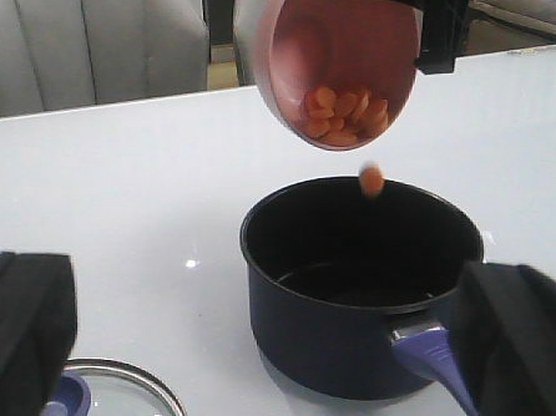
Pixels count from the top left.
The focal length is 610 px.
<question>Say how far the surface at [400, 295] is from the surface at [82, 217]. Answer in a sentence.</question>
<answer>The actual distance between the surface at [400, 295] and the surface at [82, 217] is close to 33.5 cm.</answer>
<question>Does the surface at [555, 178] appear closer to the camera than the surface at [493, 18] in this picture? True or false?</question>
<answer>true</answer>
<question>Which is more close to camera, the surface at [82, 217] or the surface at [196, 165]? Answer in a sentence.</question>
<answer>Out of the surface at [82, 217] and the surface at [196, 165], closest to the camera is the surface at [82, 217].</answer>
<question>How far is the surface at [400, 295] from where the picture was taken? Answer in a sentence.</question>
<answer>The distance between the lens and the surface at [400, 295] is 50.9 cm.</answer>
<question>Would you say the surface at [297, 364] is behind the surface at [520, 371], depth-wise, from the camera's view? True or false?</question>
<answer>true</answer>
